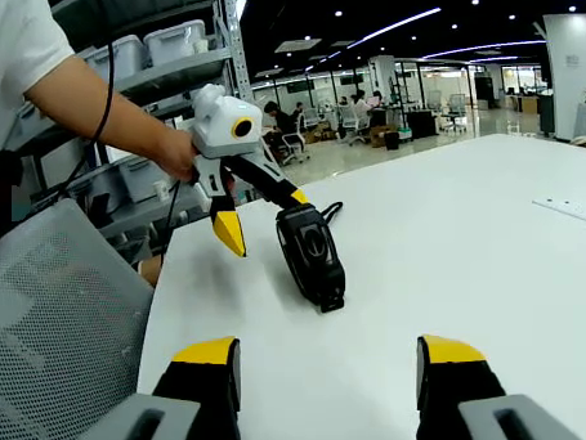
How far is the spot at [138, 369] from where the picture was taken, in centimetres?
I'd estimate 23.7 centimetres.
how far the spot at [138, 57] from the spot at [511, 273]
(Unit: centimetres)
roughly 144.9 centimetres
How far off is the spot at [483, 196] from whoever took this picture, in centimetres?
The depth is 37.7 centimetres.
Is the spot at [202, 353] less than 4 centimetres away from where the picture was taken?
no
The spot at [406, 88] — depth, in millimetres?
4678 millimetres.
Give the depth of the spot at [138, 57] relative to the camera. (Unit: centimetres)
Depth: 94.6 centimetres.
